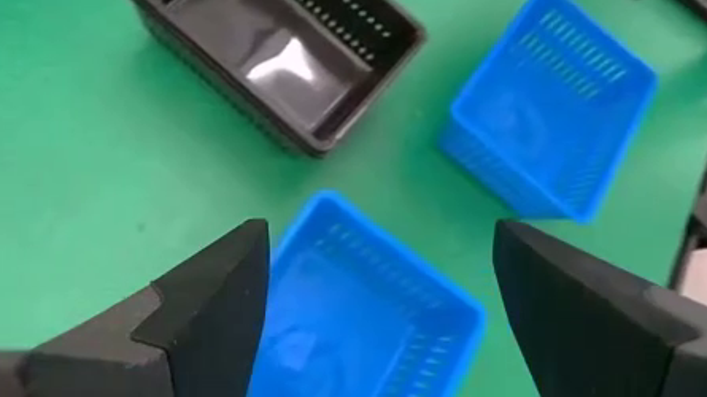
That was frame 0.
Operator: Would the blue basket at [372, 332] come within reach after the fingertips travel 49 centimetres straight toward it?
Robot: Yes.
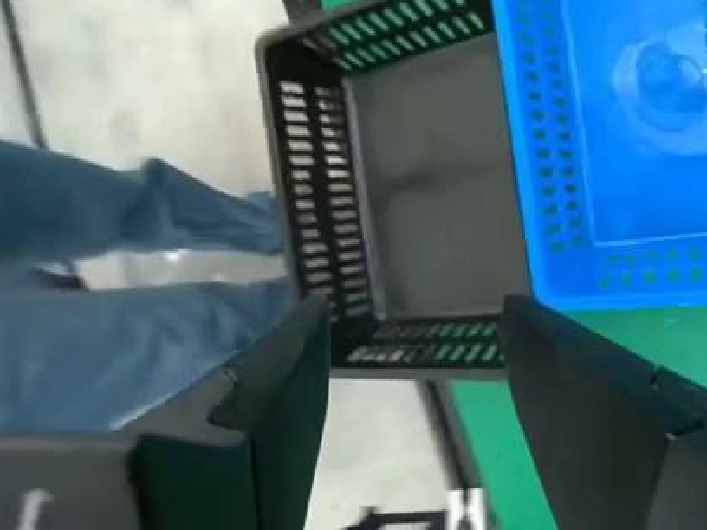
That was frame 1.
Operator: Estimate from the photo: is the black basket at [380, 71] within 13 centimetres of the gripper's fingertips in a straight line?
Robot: No.
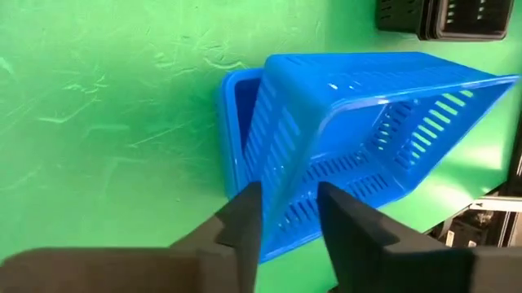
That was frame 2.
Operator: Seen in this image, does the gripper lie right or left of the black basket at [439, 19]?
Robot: Left.
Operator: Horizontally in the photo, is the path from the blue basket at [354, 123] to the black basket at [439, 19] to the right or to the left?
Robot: Right.
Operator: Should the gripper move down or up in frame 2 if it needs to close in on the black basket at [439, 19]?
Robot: Up.
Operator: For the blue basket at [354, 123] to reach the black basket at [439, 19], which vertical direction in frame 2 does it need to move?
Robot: Up.
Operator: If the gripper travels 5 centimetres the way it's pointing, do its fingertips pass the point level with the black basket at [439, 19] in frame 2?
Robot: No.
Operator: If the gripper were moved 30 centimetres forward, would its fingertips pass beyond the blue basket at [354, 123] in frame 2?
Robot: Yes.
